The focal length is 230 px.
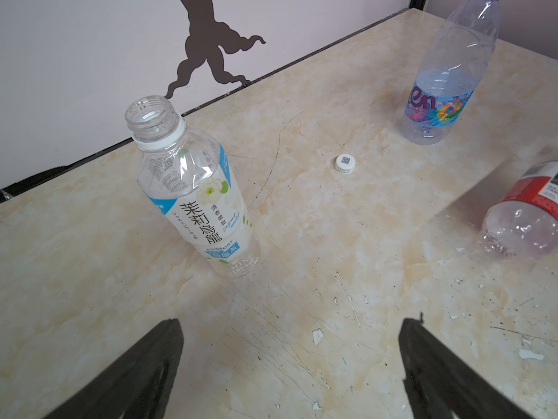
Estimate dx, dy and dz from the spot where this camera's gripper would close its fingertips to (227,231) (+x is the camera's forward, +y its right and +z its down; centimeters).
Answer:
(10.9, -4.7, -2.9)

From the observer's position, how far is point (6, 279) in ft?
1.09

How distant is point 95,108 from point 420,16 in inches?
30.37

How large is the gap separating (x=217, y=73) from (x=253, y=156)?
233 mm

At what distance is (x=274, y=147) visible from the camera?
40.1 cm

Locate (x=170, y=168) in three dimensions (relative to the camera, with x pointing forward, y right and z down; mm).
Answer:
(150, -69, -25)

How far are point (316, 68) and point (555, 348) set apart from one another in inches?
21.13

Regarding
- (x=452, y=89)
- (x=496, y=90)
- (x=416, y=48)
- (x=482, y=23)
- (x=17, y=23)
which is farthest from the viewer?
(x=416, y=48)

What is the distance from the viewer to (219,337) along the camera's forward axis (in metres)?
0.27

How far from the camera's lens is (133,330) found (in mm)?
281

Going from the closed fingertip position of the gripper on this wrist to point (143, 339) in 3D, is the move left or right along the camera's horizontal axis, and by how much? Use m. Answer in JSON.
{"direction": "left", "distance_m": 0.048}

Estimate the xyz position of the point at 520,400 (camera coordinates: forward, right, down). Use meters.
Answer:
(0.212, 0.218, 0.161)

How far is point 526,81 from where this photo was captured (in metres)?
0.41

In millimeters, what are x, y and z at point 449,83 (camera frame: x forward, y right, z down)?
(291, 220, -152)

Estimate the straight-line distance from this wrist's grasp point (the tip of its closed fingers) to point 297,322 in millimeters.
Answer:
183

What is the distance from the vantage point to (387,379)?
0.23 metres

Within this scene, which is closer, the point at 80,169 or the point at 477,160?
the point at 477,160

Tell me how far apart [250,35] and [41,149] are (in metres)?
0.44

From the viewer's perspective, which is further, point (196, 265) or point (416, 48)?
point (416, 48)

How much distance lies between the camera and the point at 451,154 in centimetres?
35.4

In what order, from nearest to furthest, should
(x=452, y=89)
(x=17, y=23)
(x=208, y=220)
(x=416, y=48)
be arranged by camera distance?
1. (x=208, y=220)
2. (x=452, y=89)
3. (x=17, y=23)
4. (x=416, y=48)

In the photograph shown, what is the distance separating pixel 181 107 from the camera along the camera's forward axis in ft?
1.64

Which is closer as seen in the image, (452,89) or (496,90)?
(452,89)

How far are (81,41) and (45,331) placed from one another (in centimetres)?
39.2

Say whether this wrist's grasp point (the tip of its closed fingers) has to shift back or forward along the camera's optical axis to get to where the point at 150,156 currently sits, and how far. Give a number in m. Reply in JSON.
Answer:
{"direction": "forward", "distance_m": 0.049}

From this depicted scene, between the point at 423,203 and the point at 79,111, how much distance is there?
0.59m

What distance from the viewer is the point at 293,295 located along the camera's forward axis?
28.0cm
